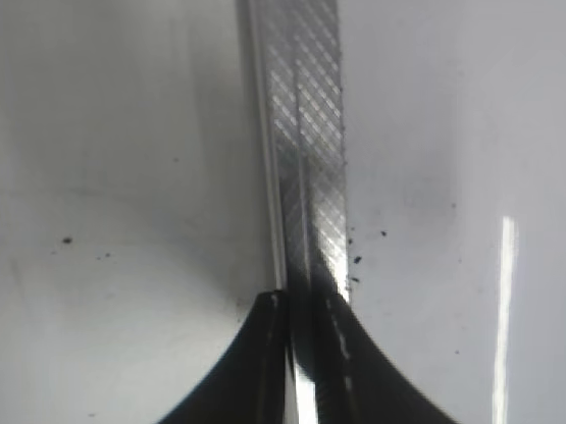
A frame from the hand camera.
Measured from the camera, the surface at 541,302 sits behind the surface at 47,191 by 3.3 centimetres.
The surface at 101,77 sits 10.7 centimetres from the camera.
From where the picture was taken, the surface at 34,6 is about 10.0 centimetres away.
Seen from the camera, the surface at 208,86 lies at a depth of 11.1 centimetres.
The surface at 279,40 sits 10.6 centimetres from the camera.
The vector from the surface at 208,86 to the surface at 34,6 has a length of 3.7 centimetres.
